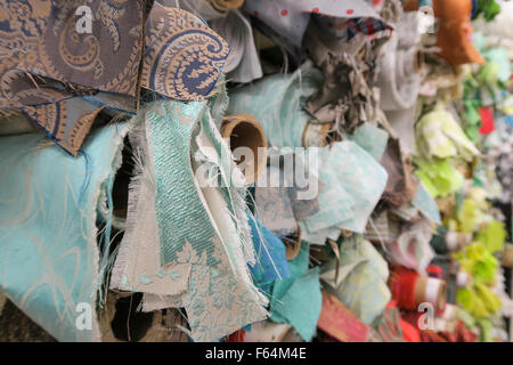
What distance is the point at (x=360, y=160) from the camera at? (in centimetres) Leave out the unit.

62.4

What distance separates the pastel green fabric seen at (x=298, y=297) from the camera? (in centimetres) Leave out the unit.

60.2

Quick sanity check: the damaged fabric roll seen at (x=203, y=234) more than 30 cm out from the camera? (Y/N)

Y

